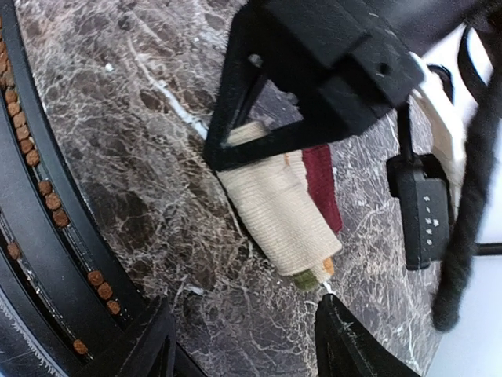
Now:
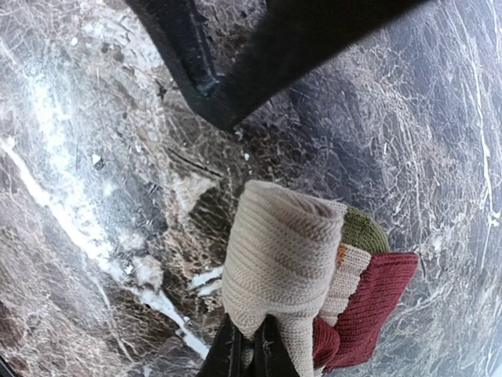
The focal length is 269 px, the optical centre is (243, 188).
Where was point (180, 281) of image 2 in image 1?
hidden
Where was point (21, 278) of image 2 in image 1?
[165, 173]
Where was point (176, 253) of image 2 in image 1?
hidden
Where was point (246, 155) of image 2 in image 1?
[281, 107]
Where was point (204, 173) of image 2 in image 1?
[267, 113]
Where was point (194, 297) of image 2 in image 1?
hidden
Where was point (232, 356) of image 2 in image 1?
on the gripper
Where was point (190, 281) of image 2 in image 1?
hidden
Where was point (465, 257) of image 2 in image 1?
hidden
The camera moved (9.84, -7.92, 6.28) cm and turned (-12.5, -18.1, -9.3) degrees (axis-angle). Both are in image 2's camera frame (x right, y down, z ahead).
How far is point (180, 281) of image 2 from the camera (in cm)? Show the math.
Match in image 1: hidden, so can't triangulate
Estimated depth ~ 9.8 cm
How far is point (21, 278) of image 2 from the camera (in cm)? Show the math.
Match in image 1: (165, 173)
Lens distortion: too large to triangulate
Estimated depth ~ 8.0 cm
